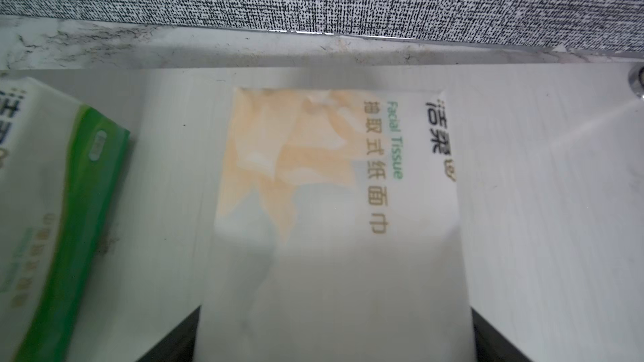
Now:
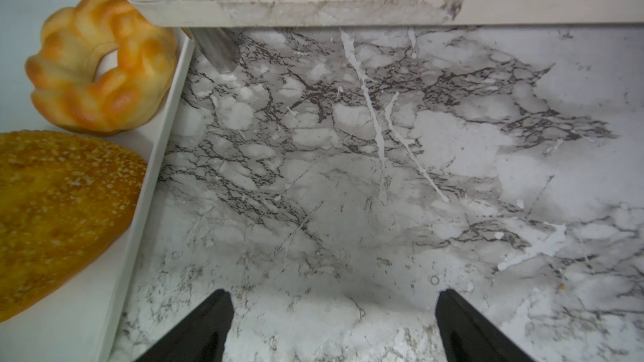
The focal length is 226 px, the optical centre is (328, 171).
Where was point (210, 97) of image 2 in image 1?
out of view
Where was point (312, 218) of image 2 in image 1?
out of view
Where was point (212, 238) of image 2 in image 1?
out of view
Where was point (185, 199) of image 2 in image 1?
out of view
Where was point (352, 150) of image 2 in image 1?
out of view
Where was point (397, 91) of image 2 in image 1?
out of view
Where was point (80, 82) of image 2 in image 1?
out of view
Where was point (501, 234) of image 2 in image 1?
out of view
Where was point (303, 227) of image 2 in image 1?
out of view
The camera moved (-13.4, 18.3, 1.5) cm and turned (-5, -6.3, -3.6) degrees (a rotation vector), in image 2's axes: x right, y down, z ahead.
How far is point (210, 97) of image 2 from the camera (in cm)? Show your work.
Match in image 1: out of view, so can't triangulate
Depth by eye ≈ 16.8 cm
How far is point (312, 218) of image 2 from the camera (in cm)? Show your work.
Match in image 1: out of view, so can't triangulate
Depth by eye ≈ 14.6 cm
